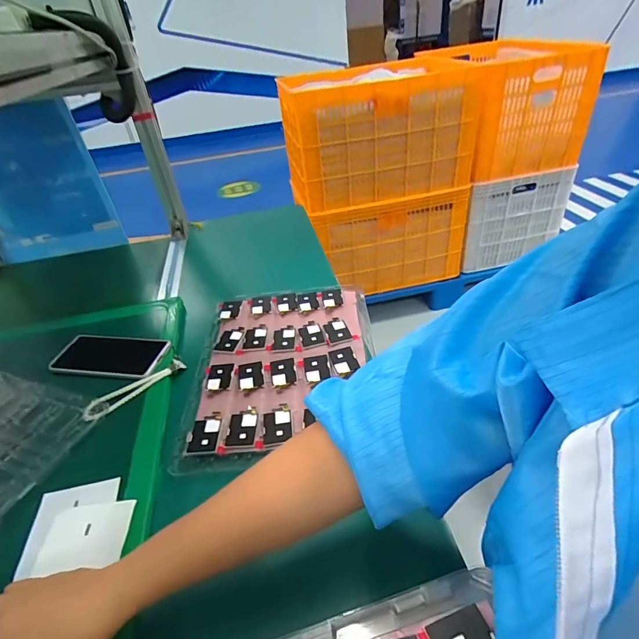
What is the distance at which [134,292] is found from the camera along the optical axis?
1.171 m

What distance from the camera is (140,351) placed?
0.610 meters

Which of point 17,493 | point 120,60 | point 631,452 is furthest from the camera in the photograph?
point 120,60

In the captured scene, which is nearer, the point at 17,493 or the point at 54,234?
the point at 17,493

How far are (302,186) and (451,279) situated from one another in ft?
2.456

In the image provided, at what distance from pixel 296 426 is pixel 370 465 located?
20.2cm

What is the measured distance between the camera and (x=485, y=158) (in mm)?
1489

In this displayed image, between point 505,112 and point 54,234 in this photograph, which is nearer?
point 54,234

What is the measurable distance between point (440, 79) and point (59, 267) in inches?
50.42

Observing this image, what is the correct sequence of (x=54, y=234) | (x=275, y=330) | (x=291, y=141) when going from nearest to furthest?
(x=275, y=330)
(x=54, y=234)
(x=291, y=141)

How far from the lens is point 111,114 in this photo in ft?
2.504

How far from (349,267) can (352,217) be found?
0.184m

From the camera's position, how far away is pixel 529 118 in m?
1.469

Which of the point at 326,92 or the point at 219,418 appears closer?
the point at 219,418

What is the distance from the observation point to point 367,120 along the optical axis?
1.326m

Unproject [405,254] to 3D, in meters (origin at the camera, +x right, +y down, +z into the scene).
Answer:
(0.344, -0.261, 1.602)

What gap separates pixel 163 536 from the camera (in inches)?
12.08

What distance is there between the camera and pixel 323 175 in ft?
4.542

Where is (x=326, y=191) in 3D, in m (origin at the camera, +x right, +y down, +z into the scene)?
(0.024, -0.451, 1.414)

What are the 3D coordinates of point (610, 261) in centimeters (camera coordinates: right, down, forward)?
(14.9, -3.0, 20.6)

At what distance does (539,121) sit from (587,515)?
1718 millimetres

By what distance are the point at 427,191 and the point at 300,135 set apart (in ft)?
1.678

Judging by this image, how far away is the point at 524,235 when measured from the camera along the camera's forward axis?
5.587 feet
